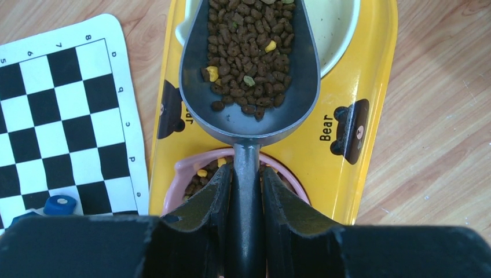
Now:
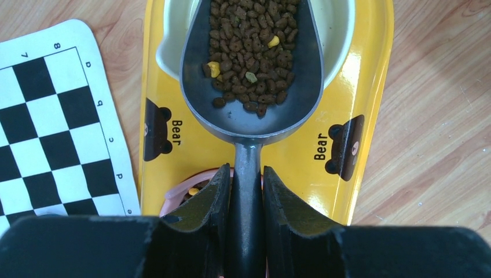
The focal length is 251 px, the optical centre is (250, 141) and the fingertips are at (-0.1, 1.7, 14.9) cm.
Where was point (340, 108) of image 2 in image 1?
[345, 91]
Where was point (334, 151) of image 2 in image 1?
[339, 132]
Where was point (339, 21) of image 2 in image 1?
[345, 13]
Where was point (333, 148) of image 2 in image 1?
[338, 129]
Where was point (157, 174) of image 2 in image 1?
[169, 151]
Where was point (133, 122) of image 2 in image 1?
[150, 108]
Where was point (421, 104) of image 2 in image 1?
[425, 97]
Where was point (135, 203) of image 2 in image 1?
[144, 186]
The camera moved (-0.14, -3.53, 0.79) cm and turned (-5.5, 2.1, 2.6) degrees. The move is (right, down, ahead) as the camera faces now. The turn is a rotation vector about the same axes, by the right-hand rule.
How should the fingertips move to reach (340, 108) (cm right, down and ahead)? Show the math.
In image 1: (345, 91)
Lens distortion: small
Without the rotation = (345, 91) rotated by (5.5, -2.1, -2.6) degrees = (334, 62)
Shift in y = 62 − 108 = -46 px
Pixels from centre = 62 − 141 = -79 px
Depth = (focal length × move down − pixels from centre × move ahead) ÷ shift = (251 × (-3.53) − (-79) × 0.79) ÷ (-46) = (-886.03 − (-62.41)) ÷ (-46) = -823.62 ÷ (-46) = 17.9 cm
Right of the camera = (x − centre x) × depth ÷ focal length = (340 − 250) × 17.9 ÷ 251 = 6.4 cm
Down from the camera = (y − centre y) × depth ÷ focal length = (108 − 141) × 17.9 ÷ 251 = -2.4 cm
From the fingertips = (right, down, depth) − fingertips = (6.4, -2.4, 17.9) − (-0.1, 1.7, 14.9) = (6.5, -4.1, 3.0) cm
Would the fingertips close on that exact spot? no
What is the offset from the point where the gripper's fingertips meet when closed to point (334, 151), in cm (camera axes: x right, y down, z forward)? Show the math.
In image 1: (339, 132)
Lens distortion: small
Without the rotation = (339, 132) rotated by (5.5, -2.1, -2.6) degrees = (328, 104)
Shift in y = 104 − 151 = -47 px
Pixels from centre = 104 − 141 = -37 px
Depth = (focal length × move down − pixels from centre × move ahead) ÷ shift = (251 × (-3.53) − (-37) × 0.79) ÷ (-47) = (-886.03 − (-29.23)) ÷ (-47) = -856.8 ÷ (-47) = 18.2 cm
Right of the camera = (x − centre x) × depth ÷ focal length = (334 − 250) × 18.2 ÷ 251 = 6.1 cm
Down from the camera = (y − centre y) × depth ÷ focal length = (151 − 141) × 18.2 ÷ 251 = 0.7 cm
From the fingertips = (right, down, depth) − fingertips = (6.1, 0.7, 18.2) − (-0.1, 1.7, 14.9) = (6.2, -1.0, 3.3) cm
Would the fingertips close on that exact spot? no
